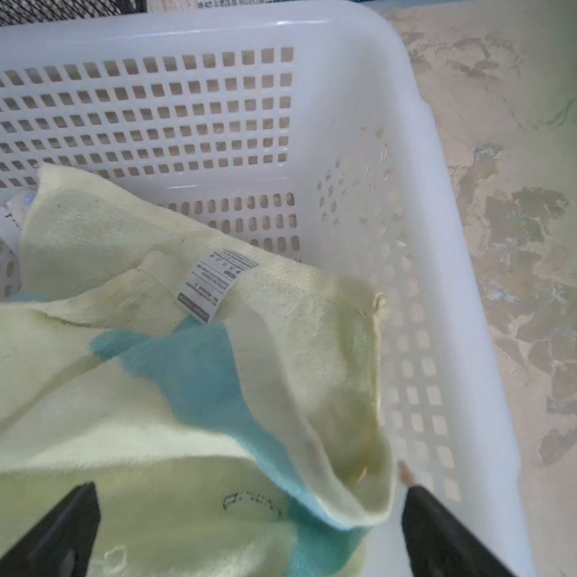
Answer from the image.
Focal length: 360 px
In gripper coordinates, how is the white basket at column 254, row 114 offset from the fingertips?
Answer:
Right by 5 mm, up by 62 mm, forward by 176 mm
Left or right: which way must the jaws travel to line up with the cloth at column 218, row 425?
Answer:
Left
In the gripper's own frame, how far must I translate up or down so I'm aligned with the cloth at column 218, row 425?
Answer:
Down by 20 mm
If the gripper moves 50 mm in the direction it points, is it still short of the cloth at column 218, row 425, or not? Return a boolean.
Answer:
False
